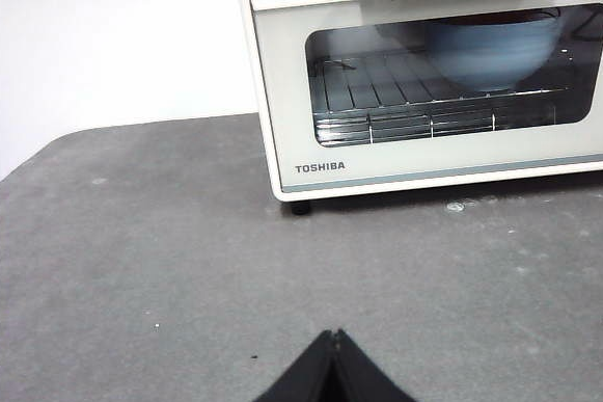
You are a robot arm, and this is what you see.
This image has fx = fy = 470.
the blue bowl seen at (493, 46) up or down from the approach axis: up
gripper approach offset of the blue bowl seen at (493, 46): 0.277 meters
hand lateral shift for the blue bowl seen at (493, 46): 0.122 meters right
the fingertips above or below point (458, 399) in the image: above
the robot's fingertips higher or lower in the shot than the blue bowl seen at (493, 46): lower
